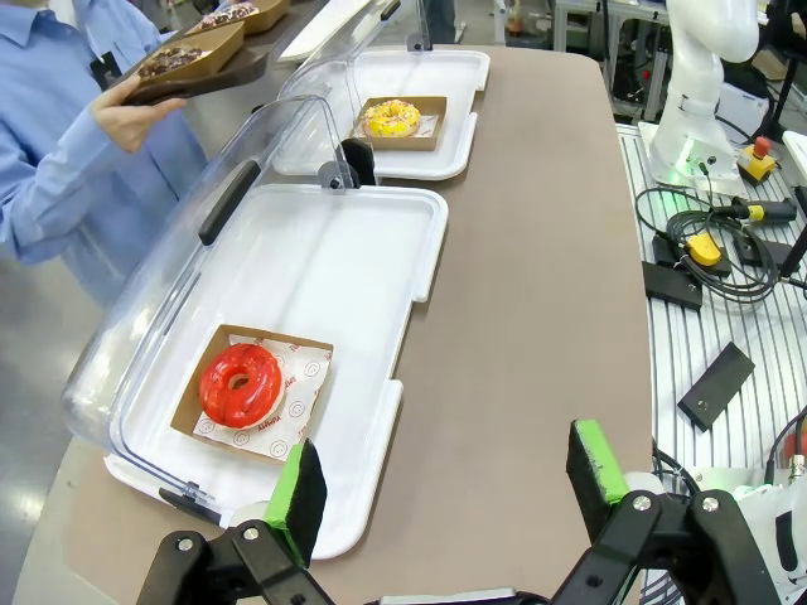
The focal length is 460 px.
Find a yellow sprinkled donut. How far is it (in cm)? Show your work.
Location: (394, 119)
Opposite edges: (363, 118), (419, 118)
Apparent size = 419 - 363 = 56 px
Physical size ≈ 9.0 cm
Distance = focal length × physical size / apparent size = 460 × 9.0 / 56 = 73.9 cm
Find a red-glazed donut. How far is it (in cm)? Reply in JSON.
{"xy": [236, 403], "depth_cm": 41.7}
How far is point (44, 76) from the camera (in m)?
0.412
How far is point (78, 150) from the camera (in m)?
0.378
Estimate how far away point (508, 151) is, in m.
0.670
